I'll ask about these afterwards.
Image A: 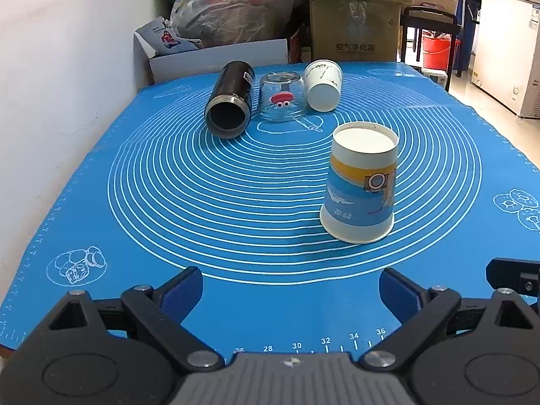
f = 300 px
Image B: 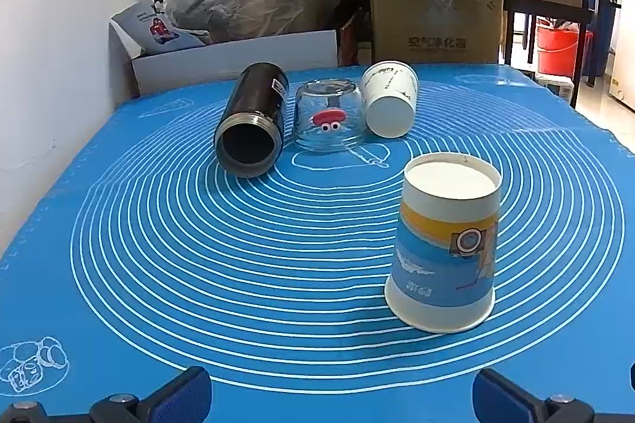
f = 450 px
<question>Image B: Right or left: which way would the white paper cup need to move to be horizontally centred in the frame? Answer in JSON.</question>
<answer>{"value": "left"}</answer>
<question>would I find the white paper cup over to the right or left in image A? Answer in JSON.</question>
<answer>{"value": "right"}</answer>
